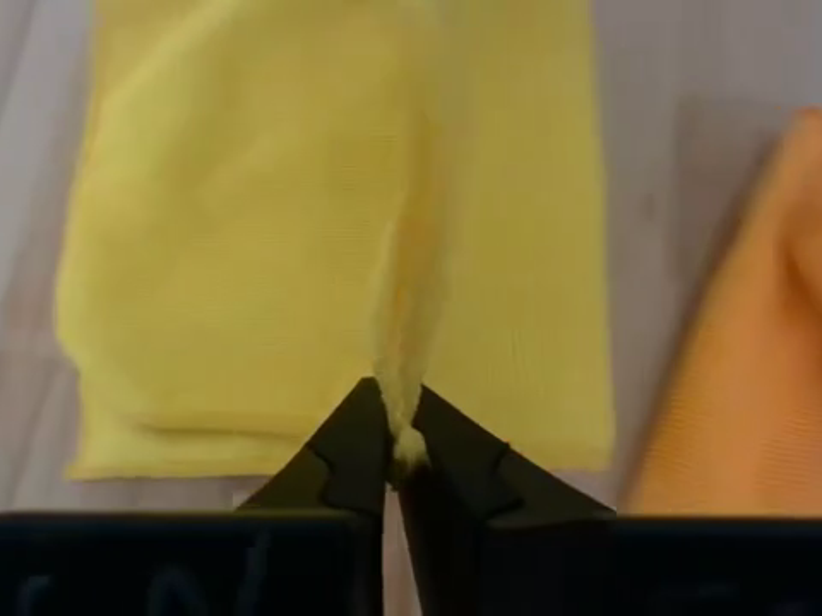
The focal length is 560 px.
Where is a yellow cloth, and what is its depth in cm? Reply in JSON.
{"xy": [336, 204], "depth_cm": 18.9}
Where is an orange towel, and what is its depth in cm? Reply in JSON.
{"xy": [771, 444], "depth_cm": 15.9}
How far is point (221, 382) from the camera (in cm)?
17.6
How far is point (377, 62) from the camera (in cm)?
19.6
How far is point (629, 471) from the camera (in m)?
0.173
